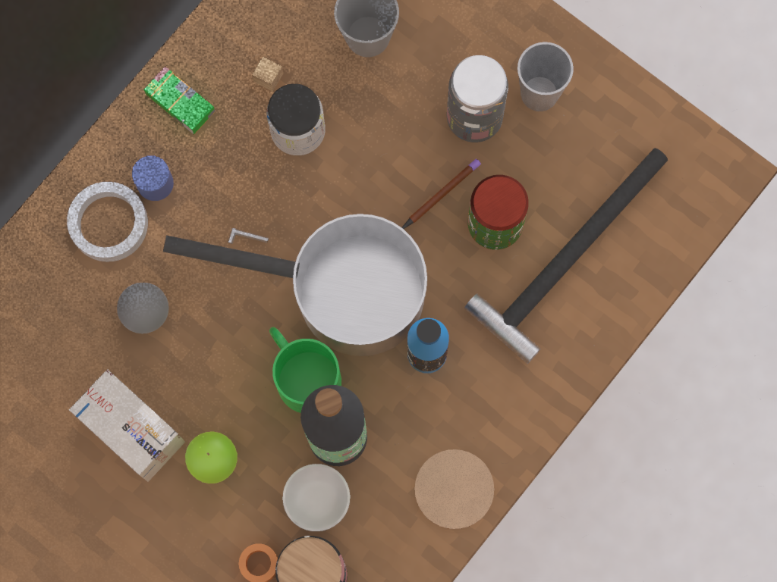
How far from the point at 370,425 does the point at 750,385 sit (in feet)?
3.073

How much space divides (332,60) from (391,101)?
99 millimetres

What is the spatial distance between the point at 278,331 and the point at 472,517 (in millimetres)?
344

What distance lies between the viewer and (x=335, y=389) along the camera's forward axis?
2.123 m

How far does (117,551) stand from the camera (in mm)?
2287

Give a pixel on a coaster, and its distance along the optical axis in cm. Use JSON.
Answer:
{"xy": [454, 489], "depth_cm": 229.6}

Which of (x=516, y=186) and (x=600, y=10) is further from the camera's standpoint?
(x=600, y=10)

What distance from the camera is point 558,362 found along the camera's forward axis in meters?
2.335

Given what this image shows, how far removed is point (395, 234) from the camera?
7.589 feet

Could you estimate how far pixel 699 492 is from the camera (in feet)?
9.748

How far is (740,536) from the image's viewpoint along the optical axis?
2955 millimetres

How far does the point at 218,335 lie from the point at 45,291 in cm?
23.8

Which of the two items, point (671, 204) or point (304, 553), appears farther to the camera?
point (671, 204)

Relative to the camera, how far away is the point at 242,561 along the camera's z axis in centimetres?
226.4

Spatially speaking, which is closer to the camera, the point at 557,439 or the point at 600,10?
the point at 557,439

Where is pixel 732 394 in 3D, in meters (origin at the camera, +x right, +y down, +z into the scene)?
(0.579, 0.174, 3.006)

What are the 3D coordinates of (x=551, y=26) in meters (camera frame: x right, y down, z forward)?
(0.222, -0.360, 2.435)

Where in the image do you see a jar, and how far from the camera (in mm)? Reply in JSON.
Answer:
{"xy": [296, 119], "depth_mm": 2308}

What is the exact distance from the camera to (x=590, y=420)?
9.838ft
